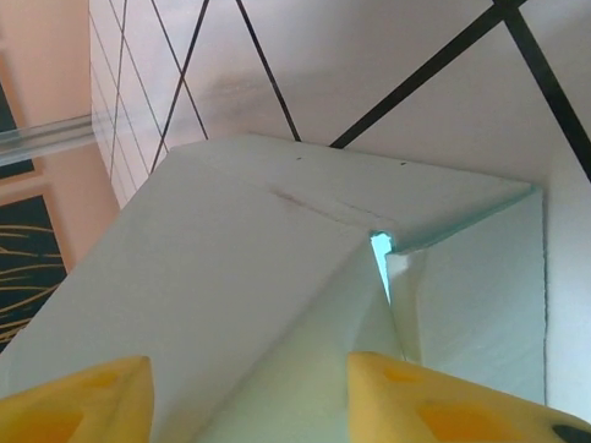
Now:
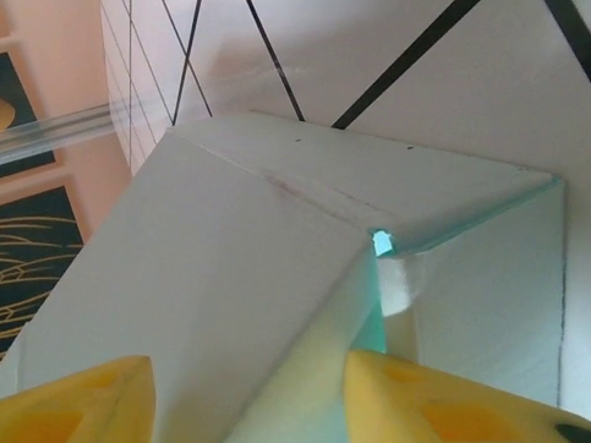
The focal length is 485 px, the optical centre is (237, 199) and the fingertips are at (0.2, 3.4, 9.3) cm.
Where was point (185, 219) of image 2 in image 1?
[192, 231]
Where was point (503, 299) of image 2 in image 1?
[495, 295]
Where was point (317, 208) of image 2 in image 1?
[323, 216]
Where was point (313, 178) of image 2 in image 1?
[318, 194]
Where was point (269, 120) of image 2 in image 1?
[269, 141]
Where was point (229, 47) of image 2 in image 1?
[228, 69]
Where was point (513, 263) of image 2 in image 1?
[502, 263]
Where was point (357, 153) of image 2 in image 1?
[357, 169]
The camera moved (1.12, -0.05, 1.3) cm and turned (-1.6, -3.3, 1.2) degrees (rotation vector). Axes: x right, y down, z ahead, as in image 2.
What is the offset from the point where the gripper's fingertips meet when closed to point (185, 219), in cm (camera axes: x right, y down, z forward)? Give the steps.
In image 1: (192, 231)
Lens distortion: small
With the camera's turn undone = (192, 231) rotated by (1.6, 3.3, -1.2) degrees = (221, 218)
Parallax in x = 221 - 185 = 36 px
Pixels from centre = 221 - 237 = -16 px
Depth = (focal length * move right - pixels from centre * move ahead) / parallax = (485 * 1.12 - (-16) * 1.3) / 36 = (543.2 - (-20.8)) / 36 = 564 / 36 = 15.7 cm
Right of the camera = (x - centre x) * depth / focal length = (185 - 237) * 15.7 / 485 = -1.7 cm
Down from the camera = (y - centre y) * depth / focal length = (219 - 199) * 15.7 / 485 = 0.6 cm
Offset = (right, down, depth) - fingertips = (-1.7, 0.6, 15.7) - (0.2, 3.4, 9.3) = (-1.9, -2.8, 6.4) cm
Would the fingertips close on that exact spot? no
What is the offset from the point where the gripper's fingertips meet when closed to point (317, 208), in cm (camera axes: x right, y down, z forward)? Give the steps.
In image 1: (323, 216)
Lens distortion: small
With the camera's turn undone = (323, 216) rotated by (1.6, 3.3, -1.2) degrees = (352, 200)
Parallax in x = 352 - 317 = 35 px
Pixels from centre = 352 - 237 = 115 px
Depth = (focal length * move right - pixels from centre * move ahead) / parallax = (485 * 1.12 - 115 * 1.3) / 35 = (543.2 - 149.5) / 35 = 393.7 / 35 = 11.2 cm
Right of the camera = (x - centre x) * depth / focal length = (317 - 237) * 11.2 / 485 = 1.8 cm
Down from the camera = (y - centre y) * depth / focal length = (208 - 199) * 11.2 / 485 = 0.2 cm
Offset = (right, down, depth) - fingertips = (1.8, 0.2, 11.2) - (0.2, 3.4, 9.3) = (1.6, -3.2, 1.9) cm
Would the fingertips close on that exact spot? no
